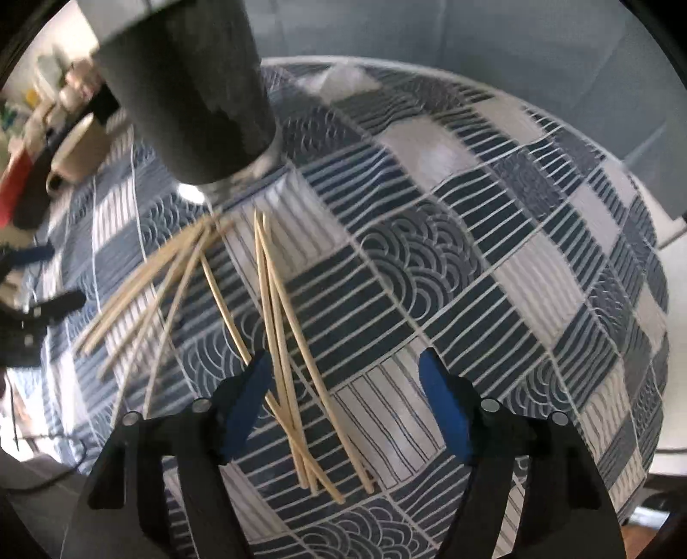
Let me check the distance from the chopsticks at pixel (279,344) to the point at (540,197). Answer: 10.0 inches
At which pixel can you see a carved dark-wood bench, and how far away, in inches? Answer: I can't tell, because I don't see any carved dark-wood bench.
